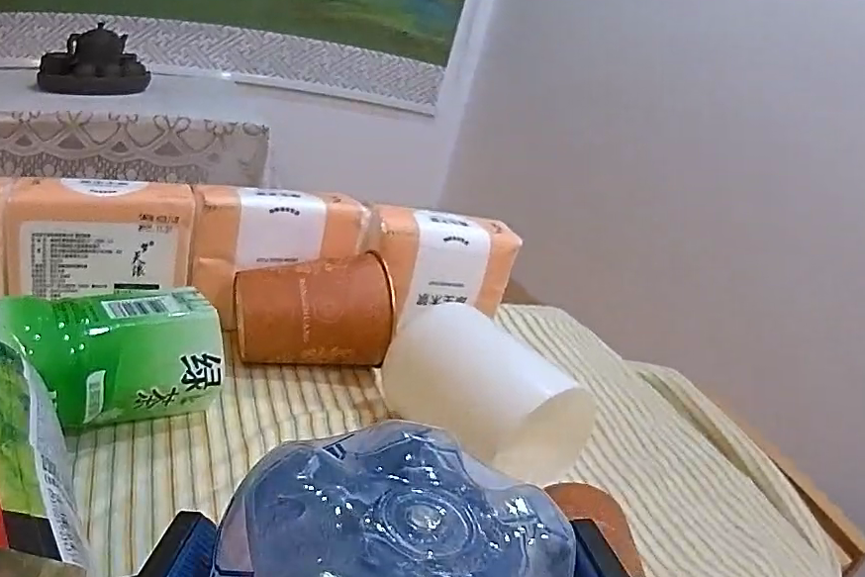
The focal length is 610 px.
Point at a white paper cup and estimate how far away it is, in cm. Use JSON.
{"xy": [457, 374], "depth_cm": 28.6}
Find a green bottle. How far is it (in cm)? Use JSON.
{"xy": [122, 356], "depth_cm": 25.4}
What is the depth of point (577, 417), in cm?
28.8
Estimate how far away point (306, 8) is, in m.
1.495
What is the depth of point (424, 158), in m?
1.863
